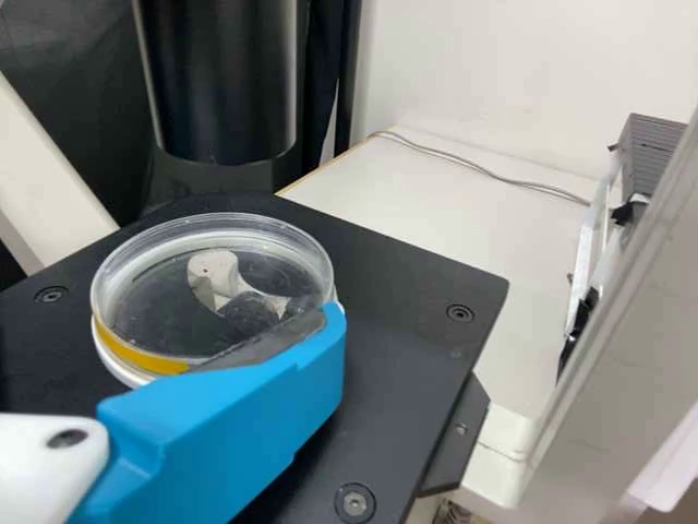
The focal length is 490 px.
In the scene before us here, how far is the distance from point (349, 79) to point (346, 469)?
31.73 inches

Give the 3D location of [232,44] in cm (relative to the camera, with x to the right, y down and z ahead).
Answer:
(-3.2, -5.9, 13.6)

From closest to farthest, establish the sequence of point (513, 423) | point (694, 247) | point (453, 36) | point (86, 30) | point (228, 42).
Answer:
point (694, 247) → point (228, 42) → point (513, 423) → point (86, 30) → point (453, 36)

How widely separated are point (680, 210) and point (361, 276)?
16.3 cm

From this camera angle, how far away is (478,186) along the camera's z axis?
71.2cm

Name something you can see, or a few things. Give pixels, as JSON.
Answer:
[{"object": "petri dish", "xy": [213, 288]}]

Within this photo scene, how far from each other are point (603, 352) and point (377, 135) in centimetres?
77.1

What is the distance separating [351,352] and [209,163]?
0.096 m

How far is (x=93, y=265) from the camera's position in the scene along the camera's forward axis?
8.59 inches

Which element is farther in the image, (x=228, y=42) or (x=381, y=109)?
(x=381, y=109)

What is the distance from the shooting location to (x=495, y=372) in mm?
436

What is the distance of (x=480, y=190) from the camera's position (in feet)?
2.309

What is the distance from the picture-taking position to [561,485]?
0.472ft

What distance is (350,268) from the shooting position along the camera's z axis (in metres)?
0.250

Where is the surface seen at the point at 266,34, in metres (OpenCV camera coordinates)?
(-0.023, -0.063, 0.138)

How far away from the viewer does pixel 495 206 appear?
669mm

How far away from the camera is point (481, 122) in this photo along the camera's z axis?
2.671ft

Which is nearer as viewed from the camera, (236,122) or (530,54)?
(236,122)
